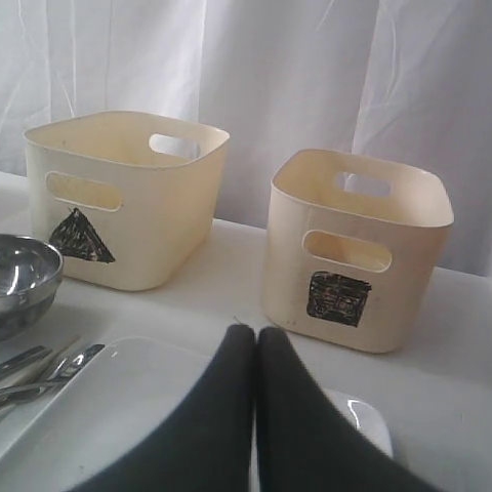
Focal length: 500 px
The gripper is lined up with the large white square plate at (115, 400) once it moves 0.105 m to the left and 0.191 m down.
Projected onto the approach axis, the distance from the fingertips to the large white square plate at (115, 400) comes to 0.218 m.
